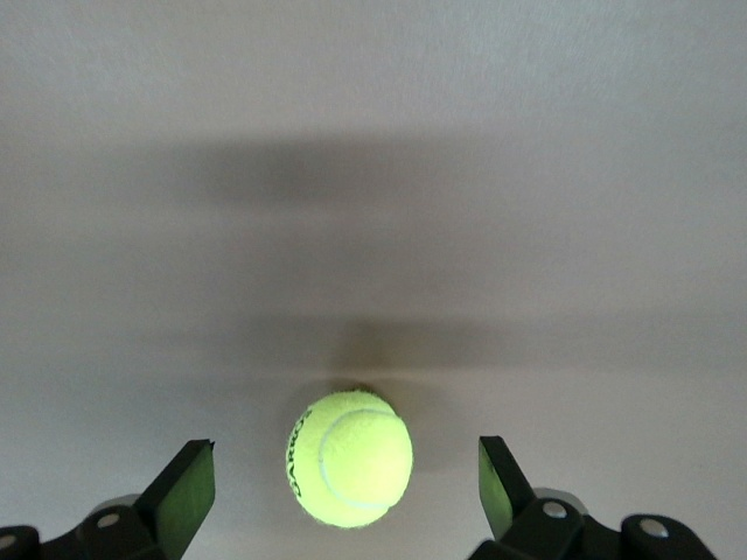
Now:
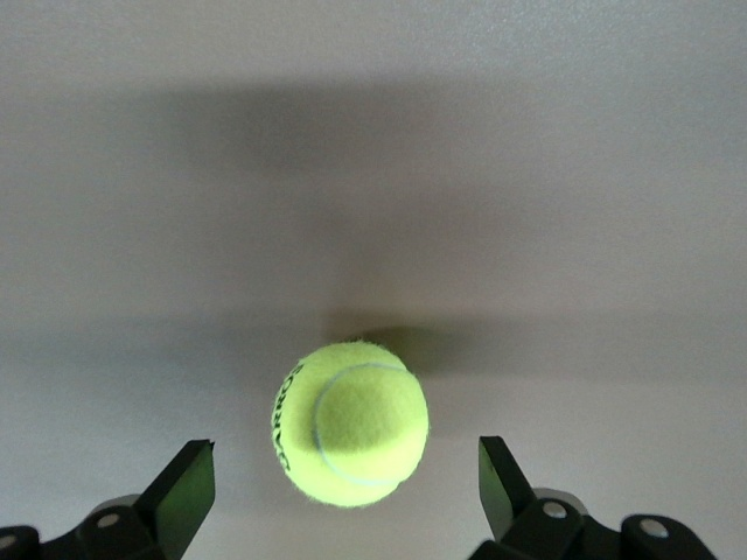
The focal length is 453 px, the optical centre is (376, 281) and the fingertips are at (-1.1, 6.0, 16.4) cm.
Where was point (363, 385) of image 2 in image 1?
[359, 427]
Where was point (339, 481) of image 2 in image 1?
[340, 504]
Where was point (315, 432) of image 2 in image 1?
[321, 465]
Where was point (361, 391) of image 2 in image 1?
[357, 432]
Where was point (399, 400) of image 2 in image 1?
[388, 439]
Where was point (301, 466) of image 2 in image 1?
[310, 492]
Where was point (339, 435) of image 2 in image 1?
[340, 468]
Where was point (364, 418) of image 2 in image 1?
[360, 454]
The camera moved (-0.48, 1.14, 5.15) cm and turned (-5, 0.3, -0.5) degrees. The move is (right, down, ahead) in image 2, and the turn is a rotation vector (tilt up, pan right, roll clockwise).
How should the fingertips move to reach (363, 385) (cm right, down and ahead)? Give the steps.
Match in image 1: (359, 427)
Lens distortion: small
With the camera's turn undone = (359, 427) rotated by (5, -0.3, 0.5) degrees = (356, 384)
Parallax in x = 356 - 363 = -7 px, too small to triangulate
Depth by eye ~ 17.3 cm
Right of the camera = (x - centre x) * depth / focal length = (363 - 376) * 17.3 / 453 = -0.5 cm
Down from the camera = (y - centre y) * depth / focal length = (385 - 281) * 17.3 / 453 = 4.0 cm
Offset = (right, down, depth) - fingertips = (-0.5, 4.0, 17.3) - (-1.1, 6.0, 16.4) = (0.6, -2.0, 0.9) cm
If I closed now, would that point be between the fingertips? no
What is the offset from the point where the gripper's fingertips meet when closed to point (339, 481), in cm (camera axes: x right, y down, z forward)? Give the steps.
Match in image 1: (340, 504)
Lens distortion: small
With the camera's turn undone = (340, 504) rotated by (5, -0.3, 0.5) degrees = (337, 457)
Parallax in y = 457 - 481 = -24 px
Pixels from centre = 457 - 281 = 176 px
Depth = (focal length * move down - pixels from centre * move ahead) / parallax = (453 * 1.14 - 176 * 5.15) / (-24) = (516.42 - 906.4) / (-24) = -389.98 / (-24) = 16.2 cm
Right of the camera = (x - centre x) * depth / focal length = (339 - 376) * 16.2 / 453 = -1.3 cm
Down from the camera = (y - centre y) * depth / focal length = (481 - 281) * 16.2 / 453 = 7.2 cm
Offset = (right, down, depth) - fingertips = (-1.3, 7.2, 16.2) - (-1.1, 6.0, 16.4) = (-0.2, 1.2, -0.2) cm
If I closed now, would that point be between the fingertips? maybe
